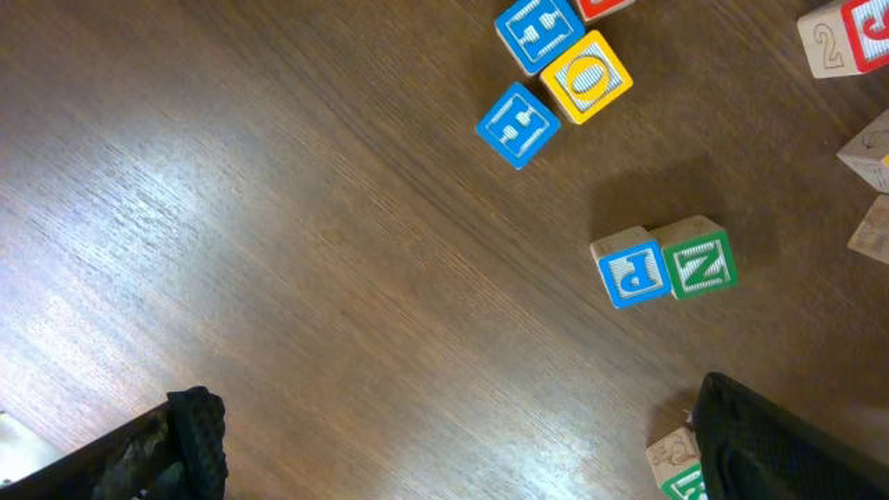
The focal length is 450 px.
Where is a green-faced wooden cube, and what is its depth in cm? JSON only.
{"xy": [692, 240], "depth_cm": 21.8}
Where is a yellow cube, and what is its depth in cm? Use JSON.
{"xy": [588, 78], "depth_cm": 20.4}
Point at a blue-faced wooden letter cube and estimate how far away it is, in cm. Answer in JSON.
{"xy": [517, 127], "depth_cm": 21.6}
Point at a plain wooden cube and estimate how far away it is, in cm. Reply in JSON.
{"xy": [868, 242], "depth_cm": 22.5}
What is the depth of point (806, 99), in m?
0.218
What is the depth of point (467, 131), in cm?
25.0
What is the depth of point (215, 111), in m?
0.271
